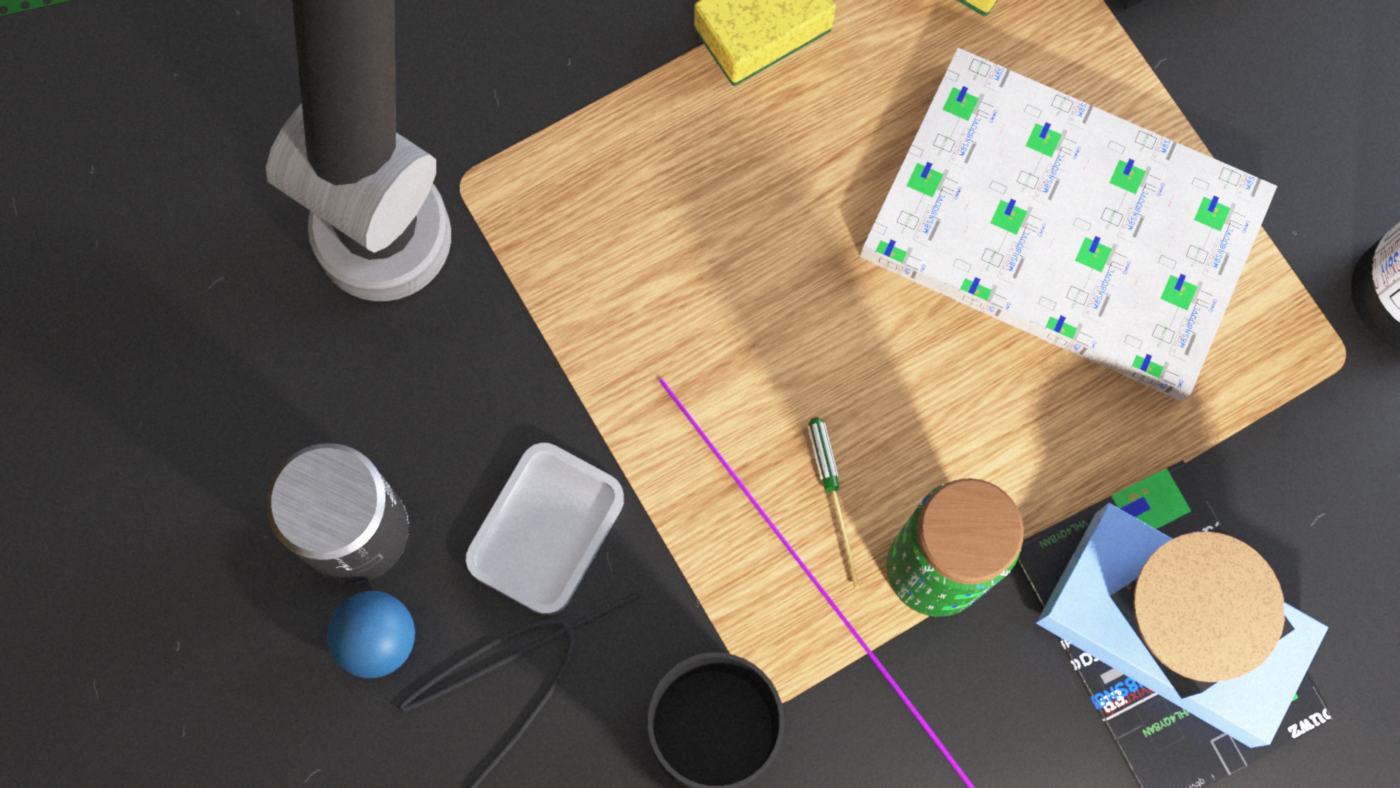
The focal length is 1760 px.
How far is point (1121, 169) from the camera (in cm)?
125.5
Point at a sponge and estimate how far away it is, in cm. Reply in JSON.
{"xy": [759, 31], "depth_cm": 125.8}
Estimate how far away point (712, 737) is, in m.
1.169
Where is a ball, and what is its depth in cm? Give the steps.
Location: (370, 634)
Edge pixels: (327, 634), (414, 634)
Size in the image = 414 - 327 = 87 px
Actual size ≈ 5.5 cm
Depth = focal length × actual size / size in the image = 1760 × 5.5 / 87 = 111.3 cm
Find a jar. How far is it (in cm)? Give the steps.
Location: (955, 547)
Edge pixels: (916, 509), (992, 585)
Size in the image = √((992 - 916)² + (585 - 509)²) = 107 px
Actual size ≈ 6.4 cm
Depth = focal length × actual size / size in the image = 1760 × 6.4 / 107 = 105.3 cm
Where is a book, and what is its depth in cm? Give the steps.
Location: (1070, 224)
Edge pixels: (909, 150), (1231, 294)
Size in the image = √((1231 - 909)² + (294 - 150)²) = 353 px
Actual size ≈ 24.7 cm
Depth = focal length × actual size / size in the image = 1760 × 24.7 / 353 = 123.2 cm
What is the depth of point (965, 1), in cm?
130.3
